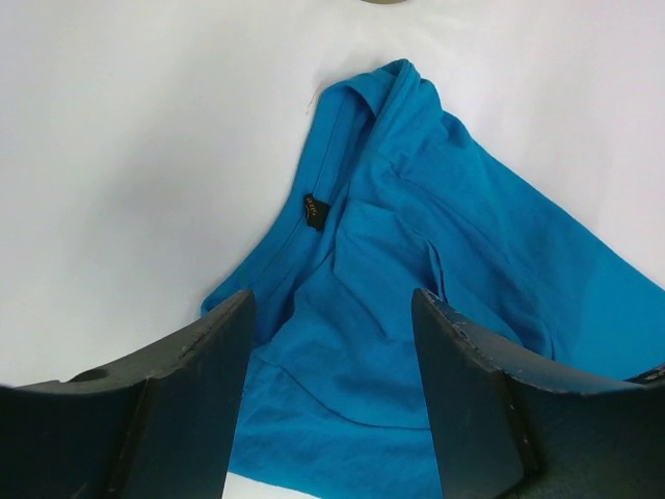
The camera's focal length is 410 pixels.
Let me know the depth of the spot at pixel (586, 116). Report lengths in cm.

About 33 cm.

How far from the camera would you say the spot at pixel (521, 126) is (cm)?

Depth: 30 cm.

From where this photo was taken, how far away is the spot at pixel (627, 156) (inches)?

Looks like 13 in.

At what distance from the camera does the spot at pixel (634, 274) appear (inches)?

It's roughly 12 in from the lens.

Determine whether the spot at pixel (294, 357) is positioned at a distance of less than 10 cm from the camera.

No.

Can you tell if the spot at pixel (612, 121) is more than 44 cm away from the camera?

No.

